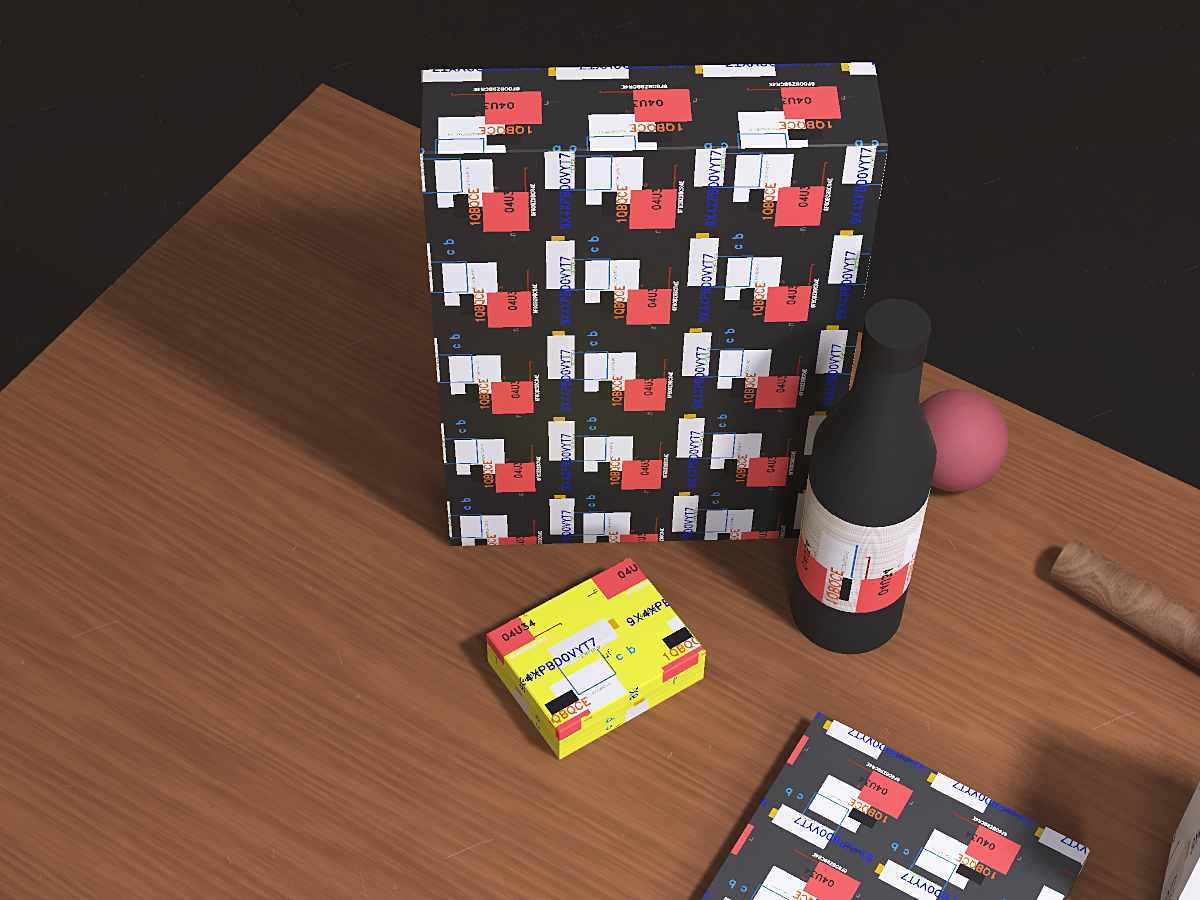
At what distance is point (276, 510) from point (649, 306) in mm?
280

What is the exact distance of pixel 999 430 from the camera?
3.814 ft

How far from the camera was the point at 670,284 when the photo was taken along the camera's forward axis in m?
1.006

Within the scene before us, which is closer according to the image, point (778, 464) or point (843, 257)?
point (843, 257)

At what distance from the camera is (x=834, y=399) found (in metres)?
1.079

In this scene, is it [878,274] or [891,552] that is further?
[878,274]

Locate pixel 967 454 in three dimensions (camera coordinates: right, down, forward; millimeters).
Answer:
(198, 2, 1154)

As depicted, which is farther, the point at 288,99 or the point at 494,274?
the point at 288,99

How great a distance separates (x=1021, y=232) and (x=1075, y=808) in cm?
125.5

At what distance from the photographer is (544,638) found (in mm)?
1100

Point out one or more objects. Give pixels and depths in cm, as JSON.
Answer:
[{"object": "box", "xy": [595, 657], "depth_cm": 109.3}]

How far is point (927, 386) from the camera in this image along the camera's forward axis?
4.075 feet

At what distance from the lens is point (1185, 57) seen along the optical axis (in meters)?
2.413

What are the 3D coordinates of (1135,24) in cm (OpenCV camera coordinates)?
(61.2, -48.7, 244.6)

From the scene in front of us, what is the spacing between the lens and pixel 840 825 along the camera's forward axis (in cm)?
105.1

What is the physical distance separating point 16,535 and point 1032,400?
119.9cm

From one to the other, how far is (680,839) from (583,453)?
0.203 meters

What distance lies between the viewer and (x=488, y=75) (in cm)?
96.3
